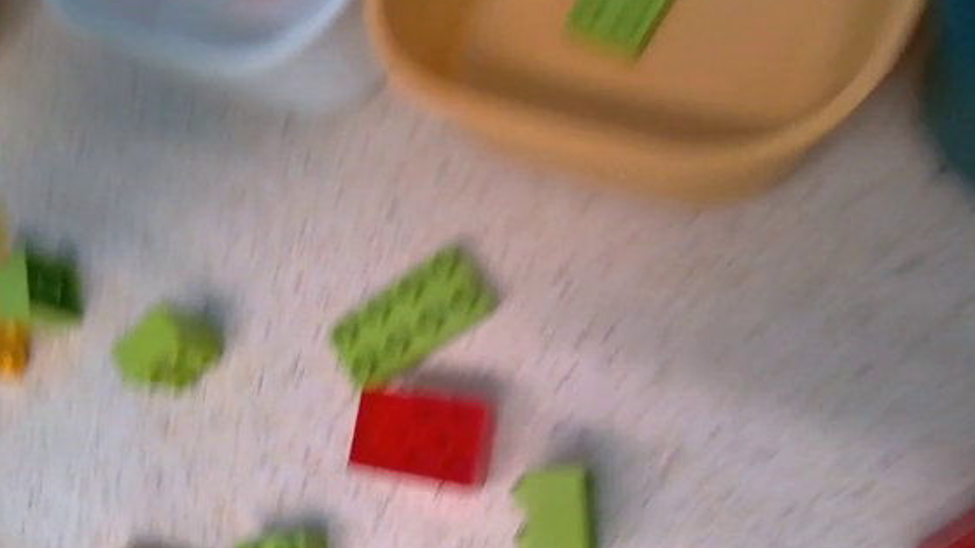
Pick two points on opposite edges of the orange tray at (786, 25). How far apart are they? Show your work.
True size ≈ 14.3 cm
Edges: (385, 67), (890, 67)
Apparent size = 890 - 385 = 505 px
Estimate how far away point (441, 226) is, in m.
0.281
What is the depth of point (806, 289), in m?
0.234
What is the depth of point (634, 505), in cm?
24.0
